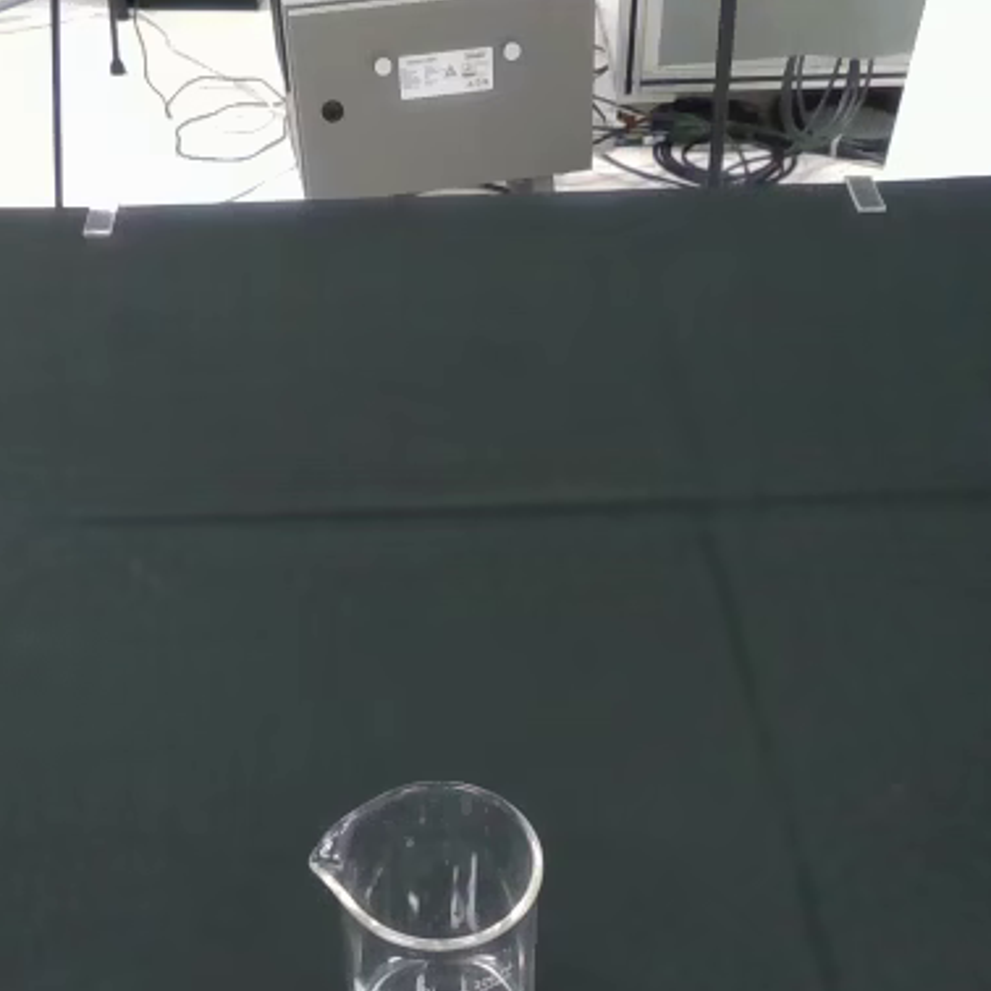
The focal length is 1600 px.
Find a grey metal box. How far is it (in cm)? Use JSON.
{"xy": [436, 64], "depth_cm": 211.6}
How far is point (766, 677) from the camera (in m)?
0.71
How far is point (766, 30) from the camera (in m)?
2.22
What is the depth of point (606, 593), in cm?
75.5
